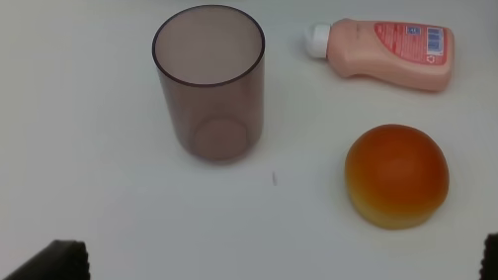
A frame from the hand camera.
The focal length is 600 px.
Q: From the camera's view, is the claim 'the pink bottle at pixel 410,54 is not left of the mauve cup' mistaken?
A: no
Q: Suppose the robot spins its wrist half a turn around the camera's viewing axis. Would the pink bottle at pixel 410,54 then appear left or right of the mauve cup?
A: left
